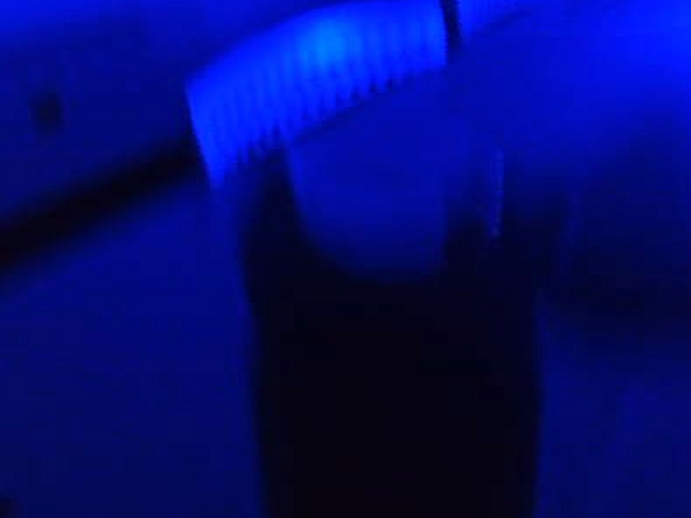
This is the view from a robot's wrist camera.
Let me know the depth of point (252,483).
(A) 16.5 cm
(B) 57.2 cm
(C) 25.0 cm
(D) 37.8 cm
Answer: D
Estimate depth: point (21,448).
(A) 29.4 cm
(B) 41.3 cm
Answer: B
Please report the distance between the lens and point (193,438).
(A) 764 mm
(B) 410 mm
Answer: B
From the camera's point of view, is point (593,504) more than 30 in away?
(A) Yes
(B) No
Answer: B
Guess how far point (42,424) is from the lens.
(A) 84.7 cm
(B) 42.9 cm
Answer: B
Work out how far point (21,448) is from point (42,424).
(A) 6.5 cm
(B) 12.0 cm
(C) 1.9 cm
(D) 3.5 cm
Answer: C
